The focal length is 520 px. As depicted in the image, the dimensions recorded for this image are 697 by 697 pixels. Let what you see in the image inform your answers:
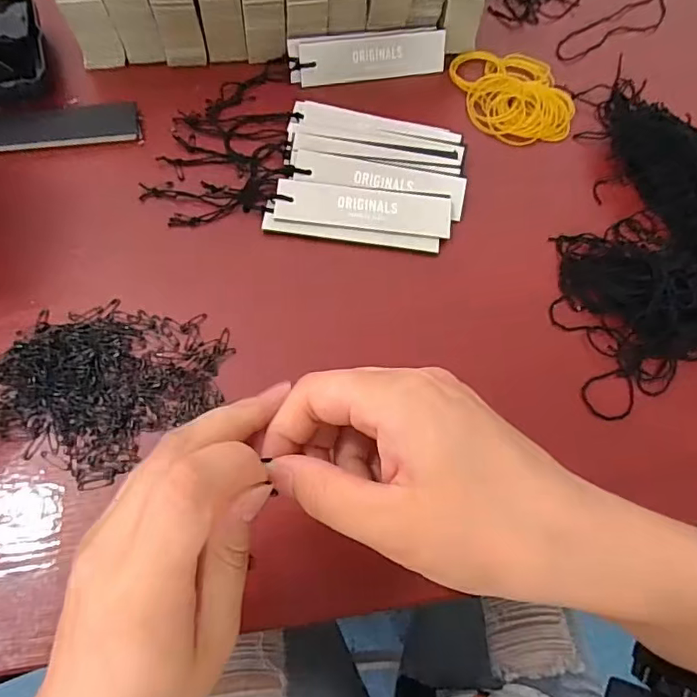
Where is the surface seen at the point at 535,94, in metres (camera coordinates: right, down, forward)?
(0.156, -0.211, 0.436)

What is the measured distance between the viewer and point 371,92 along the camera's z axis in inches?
17.45

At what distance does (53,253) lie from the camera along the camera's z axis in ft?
1.175

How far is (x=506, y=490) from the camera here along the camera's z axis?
16.7 cm

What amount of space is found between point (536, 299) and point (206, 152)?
268 mm

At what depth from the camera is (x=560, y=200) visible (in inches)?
16.17

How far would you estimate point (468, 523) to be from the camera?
0.536 ft

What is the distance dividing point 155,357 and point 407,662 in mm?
411

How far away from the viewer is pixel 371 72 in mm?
449

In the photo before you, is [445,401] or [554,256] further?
[554,256]

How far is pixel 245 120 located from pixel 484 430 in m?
0.345

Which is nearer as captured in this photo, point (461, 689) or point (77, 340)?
point (77, 340)

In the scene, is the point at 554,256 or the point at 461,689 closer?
the point at 554,256

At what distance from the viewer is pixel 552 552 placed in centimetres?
16.1

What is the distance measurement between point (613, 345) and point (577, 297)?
0.134 ft

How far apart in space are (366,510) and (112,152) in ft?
1.163

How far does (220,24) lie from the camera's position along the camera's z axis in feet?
1.378

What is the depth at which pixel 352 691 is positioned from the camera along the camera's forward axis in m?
0.481

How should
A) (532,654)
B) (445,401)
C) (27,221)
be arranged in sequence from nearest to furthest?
(445,401) → (27,221) → (532,654)

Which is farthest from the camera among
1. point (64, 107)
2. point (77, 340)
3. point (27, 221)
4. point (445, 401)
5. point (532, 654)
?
point (532, 654)

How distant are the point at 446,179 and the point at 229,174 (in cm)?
16.1

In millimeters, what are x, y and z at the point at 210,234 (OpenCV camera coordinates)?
(-97, -80, 369)

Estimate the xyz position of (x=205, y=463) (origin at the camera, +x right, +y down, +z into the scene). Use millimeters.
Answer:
(-44, 35, 161)
